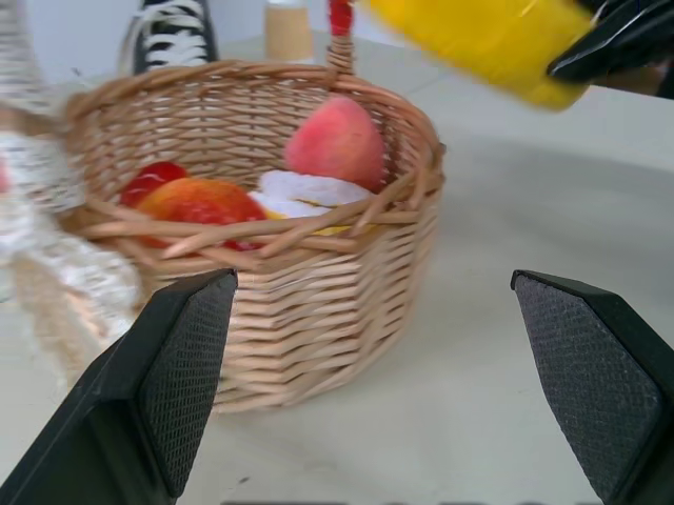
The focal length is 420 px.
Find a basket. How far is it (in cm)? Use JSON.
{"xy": [316, 304], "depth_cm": 16.5}
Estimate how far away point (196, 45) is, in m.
0.397
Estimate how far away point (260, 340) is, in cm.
16.7
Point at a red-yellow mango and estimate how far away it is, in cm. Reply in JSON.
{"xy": [200, 200], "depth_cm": 17.8}
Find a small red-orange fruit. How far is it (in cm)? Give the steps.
Position in the image: (152, 178)
Opposite edges: (120, 200), (175, 165)
Size in the image = √((175 - 120)² + (200 - 165)²) = 65 px
Actual size ≈ 4.1 cm
Depth = focal length × actual size / size in the image = 420 × 4.1 / 65 = 26.5 cm
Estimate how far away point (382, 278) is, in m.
0.182
